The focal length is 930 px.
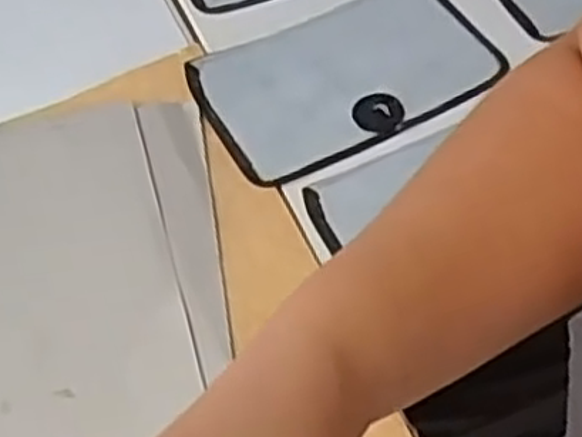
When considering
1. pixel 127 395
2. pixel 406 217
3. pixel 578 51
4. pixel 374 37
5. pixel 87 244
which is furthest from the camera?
pixel 374 37

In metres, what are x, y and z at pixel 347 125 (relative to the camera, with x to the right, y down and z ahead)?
(0.042, -0.068, 0.687)

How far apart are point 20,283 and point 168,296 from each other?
9.9 centimetres

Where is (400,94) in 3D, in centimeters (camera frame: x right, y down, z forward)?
(8.3, -9.3, 70.0)

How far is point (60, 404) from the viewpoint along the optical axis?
1.919 ft

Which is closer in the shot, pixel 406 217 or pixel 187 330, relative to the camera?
pixel 406 217

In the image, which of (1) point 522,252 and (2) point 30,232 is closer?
(1) point 522,252

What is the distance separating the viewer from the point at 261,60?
0.731 m

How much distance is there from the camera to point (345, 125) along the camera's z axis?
0.689 meters

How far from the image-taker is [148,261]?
64.5cm

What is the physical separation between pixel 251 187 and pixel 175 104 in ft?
0.323

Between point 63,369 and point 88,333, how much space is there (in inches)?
1.11

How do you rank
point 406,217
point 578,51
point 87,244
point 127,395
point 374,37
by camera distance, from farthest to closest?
point 374,37 → point 87,244 → point 127,395 → point 578,51 → point 406,217

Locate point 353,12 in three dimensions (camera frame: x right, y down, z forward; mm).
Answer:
(51, -167, 753)

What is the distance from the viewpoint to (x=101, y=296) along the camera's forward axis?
628 millimetres

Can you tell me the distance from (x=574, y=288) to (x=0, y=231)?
1.459 ft

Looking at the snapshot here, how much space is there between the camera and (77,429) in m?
0.580

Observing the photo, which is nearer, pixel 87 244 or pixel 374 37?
pixel 87 244

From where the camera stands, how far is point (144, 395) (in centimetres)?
58.9

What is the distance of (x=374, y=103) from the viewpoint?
0.696 metres

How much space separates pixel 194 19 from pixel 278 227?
0.708ft

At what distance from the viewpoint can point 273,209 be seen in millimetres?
646

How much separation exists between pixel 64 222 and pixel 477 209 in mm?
431
